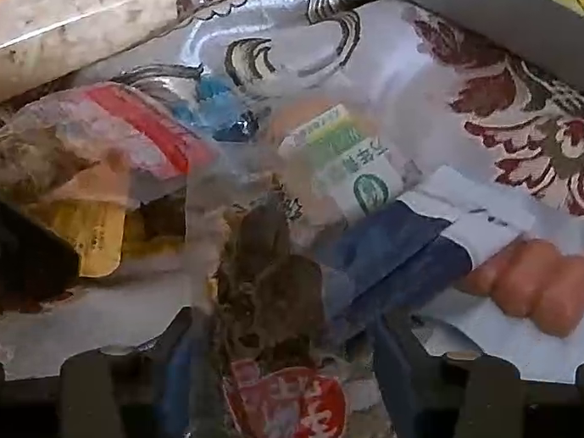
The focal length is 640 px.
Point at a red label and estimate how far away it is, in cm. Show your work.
Position in the image: (291, 413)
Opposite edges: (228, 405), (346, 418)
Span in the image = sqrt((346 - 228)**2 + (418 - 405)**2) = 119 px
Real span ~ 2.5 cm
Depth = focal length * real span / span in the image = 640 * 2.5 / 119 = 13.4 cm
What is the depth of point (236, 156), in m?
0.210
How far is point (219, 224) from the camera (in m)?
0.154
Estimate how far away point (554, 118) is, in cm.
24.2
